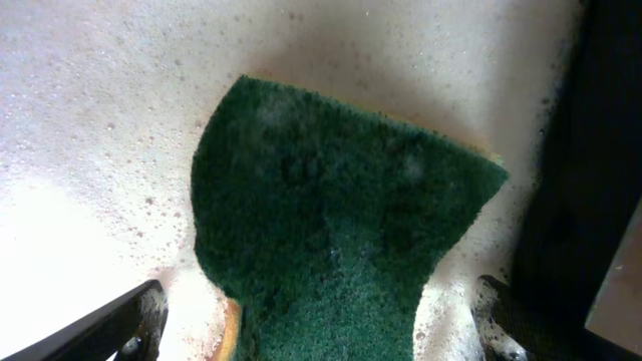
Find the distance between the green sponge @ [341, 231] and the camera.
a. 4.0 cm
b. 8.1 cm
b

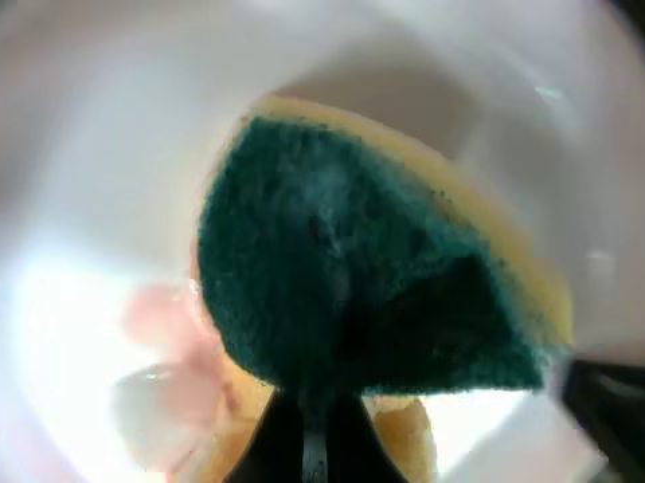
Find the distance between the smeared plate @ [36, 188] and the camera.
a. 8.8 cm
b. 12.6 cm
a

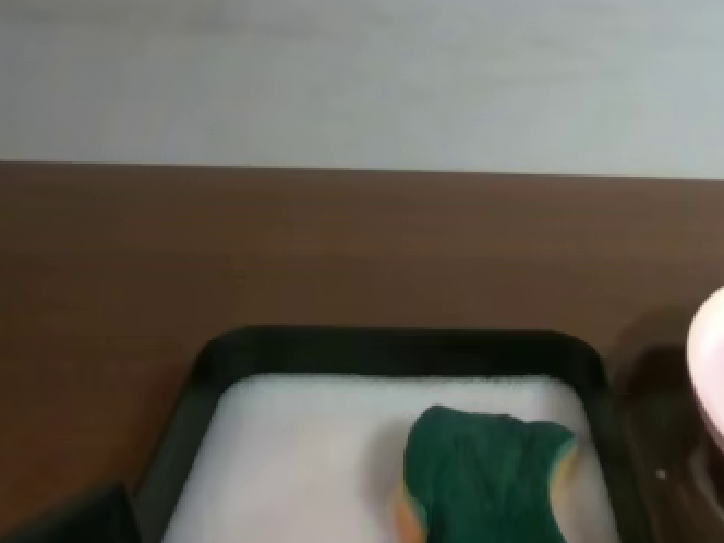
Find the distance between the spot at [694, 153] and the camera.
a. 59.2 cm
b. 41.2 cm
a

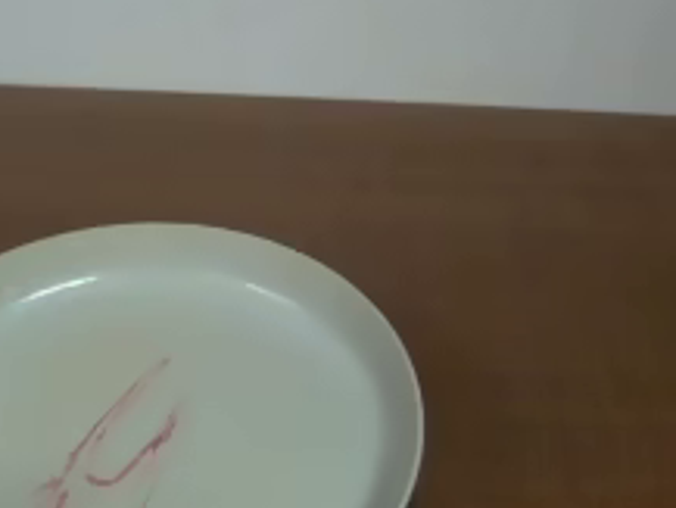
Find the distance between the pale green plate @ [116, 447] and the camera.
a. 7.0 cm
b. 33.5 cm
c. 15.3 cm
b

